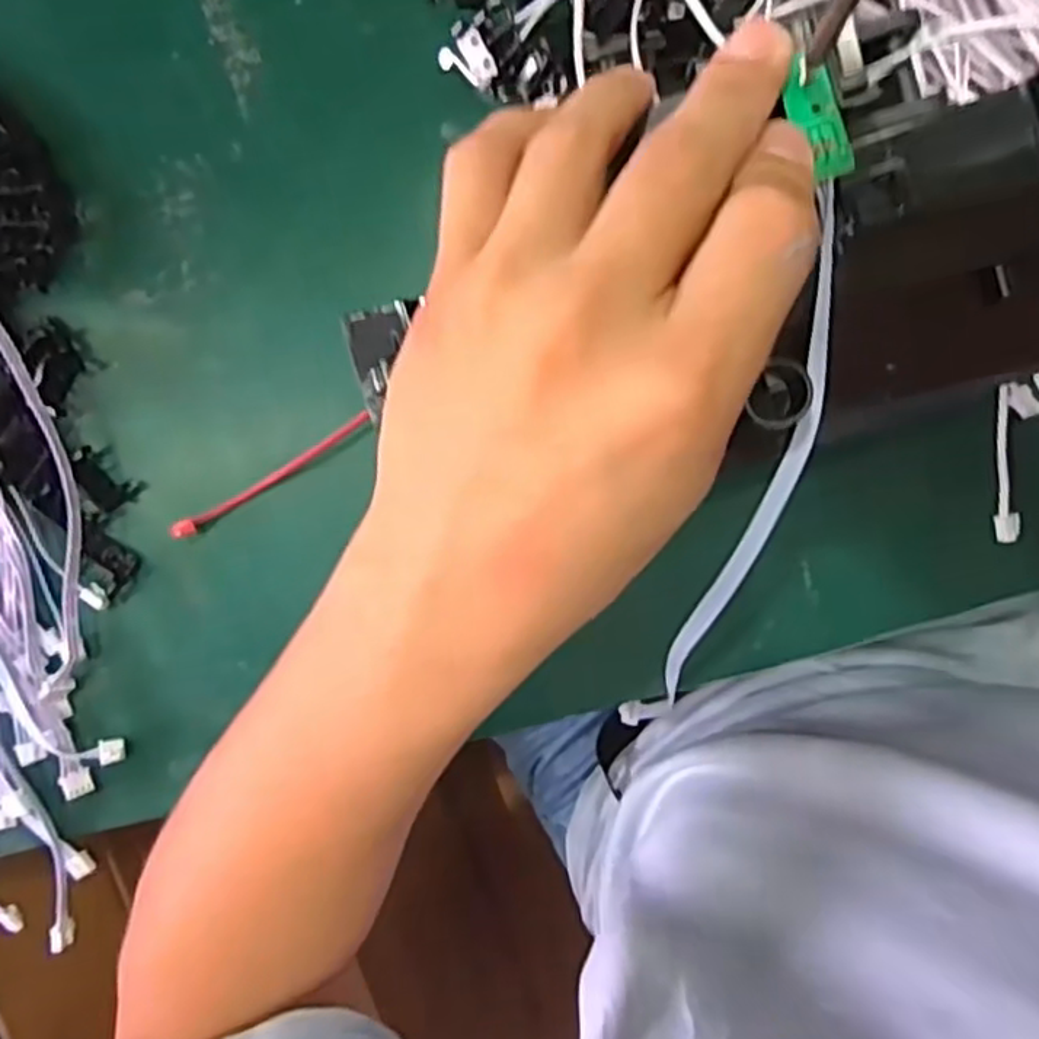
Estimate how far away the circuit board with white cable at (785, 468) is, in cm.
23.8
